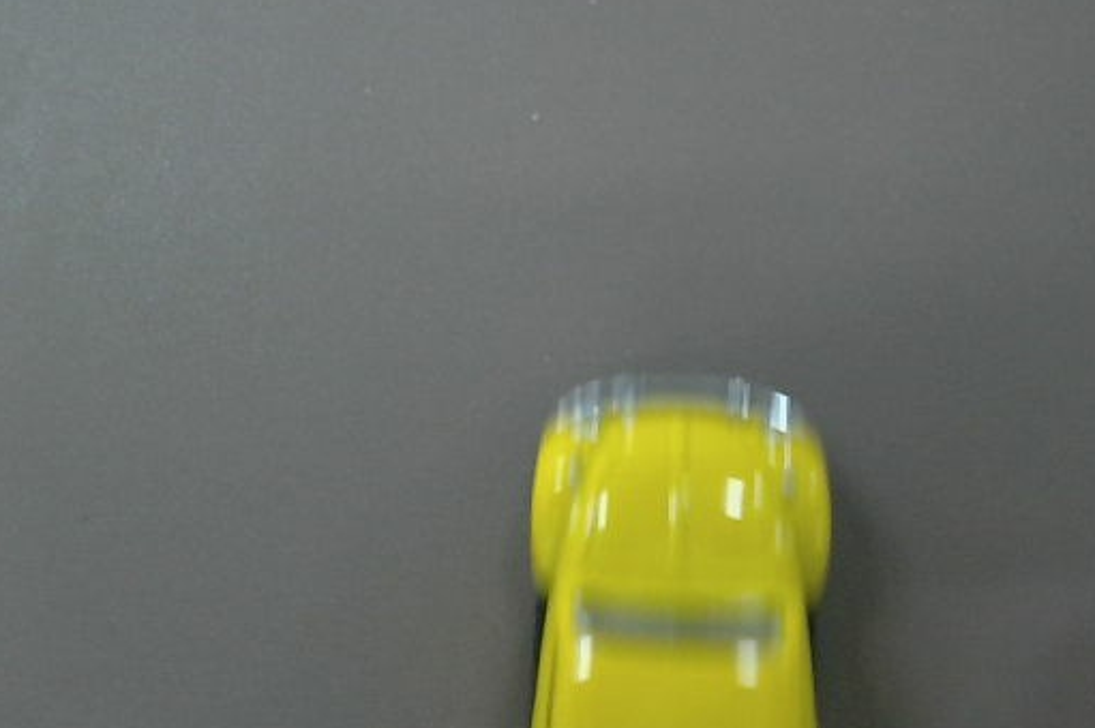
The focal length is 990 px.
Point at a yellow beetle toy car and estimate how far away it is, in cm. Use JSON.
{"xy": [682, 504], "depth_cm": 14.5}
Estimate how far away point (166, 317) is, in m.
0.198
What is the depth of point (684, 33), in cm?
20.7
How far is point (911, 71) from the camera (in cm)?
20.2
